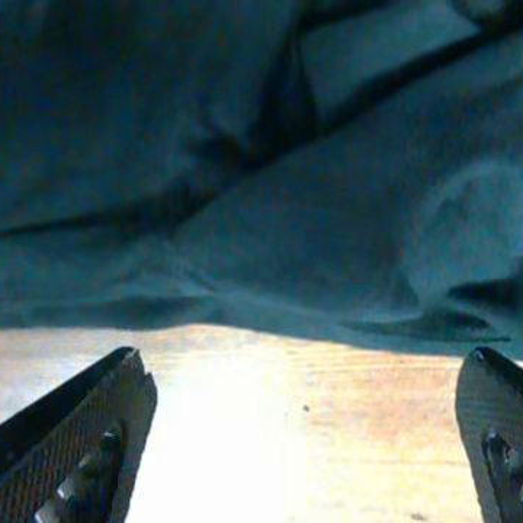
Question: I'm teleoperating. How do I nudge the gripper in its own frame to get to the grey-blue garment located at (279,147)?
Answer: left: 0.3 inches / up: 1.5 inches / forward: 4.0 inches

